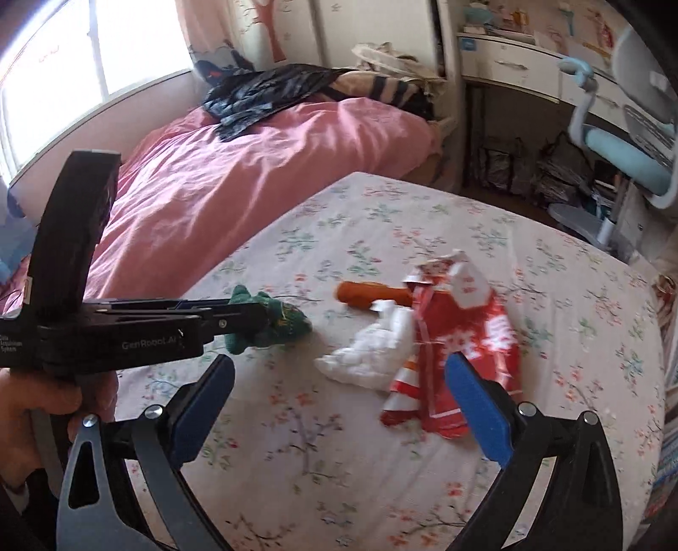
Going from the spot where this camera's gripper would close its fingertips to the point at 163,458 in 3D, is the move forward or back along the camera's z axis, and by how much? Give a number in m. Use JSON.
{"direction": "back", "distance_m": 0.087}

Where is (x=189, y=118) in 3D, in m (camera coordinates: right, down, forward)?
(-0.708, -0.793, 0.900)

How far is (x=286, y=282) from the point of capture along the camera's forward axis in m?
0.243

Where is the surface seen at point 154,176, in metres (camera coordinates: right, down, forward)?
(-0.357, -0.212, 0.382)

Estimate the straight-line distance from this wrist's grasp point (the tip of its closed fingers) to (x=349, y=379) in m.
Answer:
0.044

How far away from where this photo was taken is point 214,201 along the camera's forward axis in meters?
0.298

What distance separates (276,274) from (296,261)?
0.024 m

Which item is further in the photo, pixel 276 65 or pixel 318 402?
pixel 276 65

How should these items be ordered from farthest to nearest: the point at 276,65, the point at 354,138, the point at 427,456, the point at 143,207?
the point at 276,65
the point at 354,138
the point at 143,207
the point at 427,456

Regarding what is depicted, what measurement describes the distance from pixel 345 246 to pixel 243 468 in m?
0.220

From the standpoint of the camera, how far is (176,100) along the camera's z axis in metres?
0.953

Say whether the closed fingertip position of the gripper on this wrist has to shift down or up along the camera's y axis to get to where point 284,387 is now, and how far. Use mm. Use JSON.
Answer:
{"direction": "down", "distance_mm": 35}

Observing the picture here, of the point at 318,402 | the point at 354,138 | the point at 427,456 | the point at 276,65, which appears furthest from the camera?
the point at 276,65

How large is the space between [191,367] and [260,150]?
35.9 centimetres

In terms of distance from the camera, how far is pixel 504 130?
3.491ft

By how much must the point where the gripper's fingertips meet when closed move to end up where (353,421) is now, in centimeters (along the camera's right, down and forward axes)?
(0.8, 5.0, 2.0)

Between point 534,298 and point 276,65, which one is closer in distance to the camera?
point 534,298

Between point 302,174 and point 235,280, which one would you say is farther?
point 302,174

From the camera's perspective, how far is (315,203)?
32.9 centimetres

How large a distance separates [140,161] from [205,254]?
0.938 meters

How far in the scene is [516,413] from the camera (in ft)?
0.200

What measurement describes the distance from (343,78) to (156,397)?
787mm

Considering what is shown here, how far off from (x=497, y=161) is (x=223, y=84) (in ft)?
4.487

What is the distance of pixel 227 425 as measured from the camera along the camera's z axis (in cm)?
15.2

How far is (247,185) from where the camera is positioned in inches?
12.79

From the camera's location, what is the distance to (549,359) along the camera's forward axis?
5.80 inches

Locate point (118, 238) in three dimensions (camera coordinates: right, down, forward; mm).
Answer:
(-304, -64, 259)
